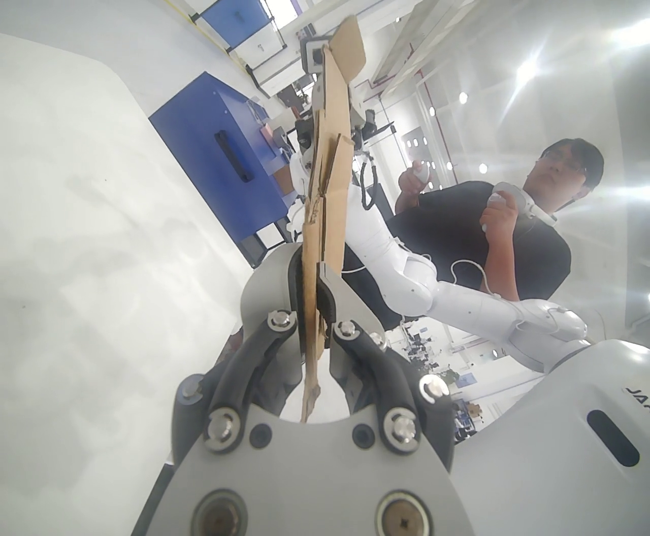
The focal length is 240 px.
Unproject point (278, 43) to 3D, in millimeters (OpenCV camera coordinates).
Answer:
(-797, -4816, 4959)

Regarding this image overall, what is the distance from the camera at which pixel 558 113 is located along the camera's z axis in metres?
3.977

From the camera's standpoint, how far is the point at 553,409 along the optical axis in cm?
30.1

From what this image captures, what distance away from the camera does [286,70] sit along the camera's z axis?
5475 mm

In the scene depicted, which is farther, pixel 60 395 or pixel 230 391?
pixel 60 395

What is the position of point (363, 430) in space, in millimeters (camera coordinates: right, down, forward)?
(12, 42, 62)

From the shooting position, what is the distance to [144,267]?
37.3 cm

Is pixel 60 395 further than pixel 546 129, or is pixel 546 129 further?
pixel 546 129

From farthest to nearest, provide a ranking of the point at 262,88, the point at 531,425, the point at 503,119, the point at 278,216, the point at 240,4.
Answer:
the point at 262,88
the point at 503,119
the point at 240,4
the point at 278,216
the point at 531,425

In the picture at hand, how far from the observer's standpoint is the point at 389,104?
266.86 inches

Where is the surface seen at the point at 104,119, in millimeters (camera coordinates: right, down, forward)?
(-386, -273, 415)

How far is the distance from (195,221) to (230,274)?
0.475 ft

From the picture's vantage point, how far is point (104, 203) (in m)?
0.355

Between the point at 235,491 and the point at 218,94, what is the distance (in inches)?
30.16

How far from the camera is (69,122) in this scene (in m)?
0.345

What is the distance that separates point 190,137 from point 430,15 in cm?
782.6

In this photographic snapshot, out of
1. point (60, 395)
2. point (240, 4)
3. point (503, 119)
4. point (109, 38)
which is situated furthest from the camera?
point (503, 119)

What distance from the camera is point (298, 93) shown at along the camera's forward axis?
259.70 inches

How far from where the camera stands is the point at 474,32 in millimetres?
4779

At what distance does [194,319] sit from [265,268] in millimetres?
368

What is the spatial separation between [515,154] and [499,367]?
4.469m

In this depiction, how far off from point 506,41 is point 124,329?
284.68 inches

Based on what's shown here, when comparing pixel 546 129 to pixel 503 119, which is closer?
pixel 546 129
